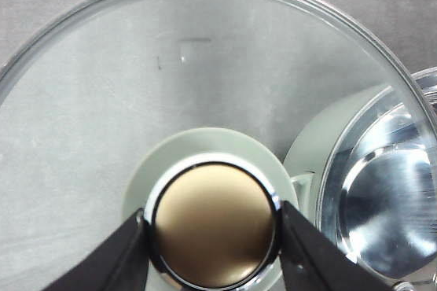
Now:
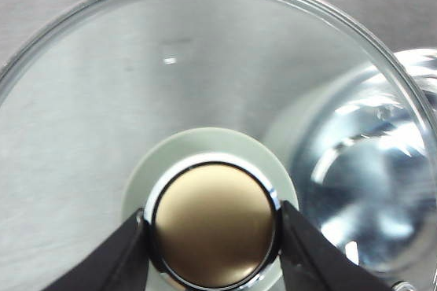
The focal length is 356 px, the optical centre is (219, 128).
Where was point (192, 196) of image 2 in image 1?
moved
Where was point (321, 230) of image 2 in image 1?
[343, 236]
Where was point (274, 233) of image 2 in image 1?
on the gripper
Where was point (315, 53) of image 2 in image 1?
[345, 62]
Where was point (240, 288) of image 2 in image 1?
moved
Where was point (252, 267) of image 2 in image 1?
moved
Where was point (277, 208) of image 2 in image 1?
on the gripper
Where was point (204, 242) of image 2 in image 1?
moved
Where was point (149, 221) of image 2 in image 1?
on the gripper
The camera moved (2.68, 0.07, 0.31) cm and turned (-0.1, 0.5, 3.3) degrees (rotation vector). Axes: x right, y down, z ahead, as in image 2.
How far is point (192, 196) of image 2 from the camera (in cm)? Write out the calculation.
In image 1: it moved, so can't triangulate
Estimated depth ≈ 10.9 cm
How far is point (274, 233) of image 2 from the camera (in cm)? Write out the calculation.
In image 1: it moves with the camera, so can't triangulate
Estimated depth ≈ 10.9 cm
